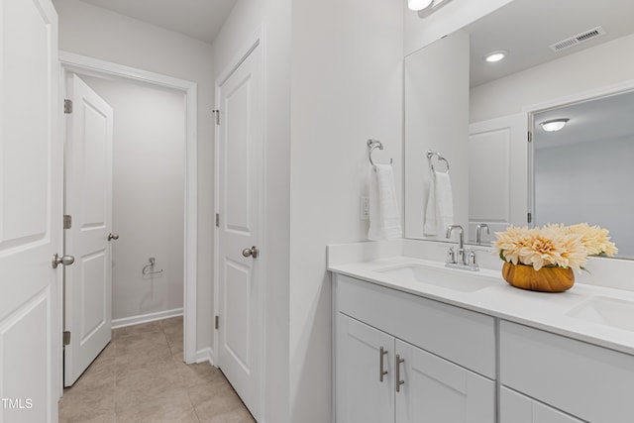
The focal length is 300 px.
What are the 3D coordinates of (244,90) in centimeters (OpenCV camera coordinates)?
(-43, -72, 182)

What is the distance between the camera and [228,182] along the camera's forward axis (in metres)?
2.04

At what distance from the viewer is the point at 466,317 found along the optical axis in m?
0.89

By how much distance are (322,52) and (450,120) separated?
74cm

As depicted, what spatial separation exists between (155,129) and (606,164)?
343 centimetres

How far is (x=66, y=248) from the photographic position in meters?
1.92

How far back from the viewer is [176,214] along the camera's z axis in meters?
3.26

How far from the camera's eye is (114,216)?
2920mm

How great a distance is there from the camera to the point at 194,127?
89.5 inches

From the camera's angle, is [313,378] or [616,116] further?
[313,378]

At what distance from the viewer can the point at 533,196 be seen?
1.24m

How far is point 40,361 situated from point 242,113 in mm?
1474

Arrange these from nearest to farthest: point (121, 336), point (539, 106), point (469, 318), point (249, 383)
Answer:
1. point (469, 318)
2. point (539, 106)
3. point (249, 383)
4. point (121, 336)

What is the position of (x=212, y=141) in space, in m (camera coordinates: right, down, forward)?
(-0.80, -0.54, 2.34)

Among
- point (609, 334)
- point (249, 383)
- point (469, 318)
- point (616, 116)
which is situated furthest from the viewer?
point (249, 383)

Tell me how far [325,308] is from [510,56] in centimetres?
140

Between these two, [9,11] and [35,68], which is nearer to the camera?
[9,11]

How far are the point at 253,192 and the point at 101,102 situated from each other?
1665 mm

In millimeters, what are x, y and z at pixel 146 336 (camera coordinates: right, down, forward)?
(-1527, 1116, 2721)

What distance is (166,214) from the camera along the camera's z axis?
10.5 feet

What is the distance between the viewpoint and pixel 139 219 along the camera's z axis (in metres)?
3.05

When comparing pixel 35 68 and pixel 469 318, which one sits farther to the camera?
pixel 35 68

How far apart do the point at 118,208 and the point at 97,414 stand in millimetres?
1851
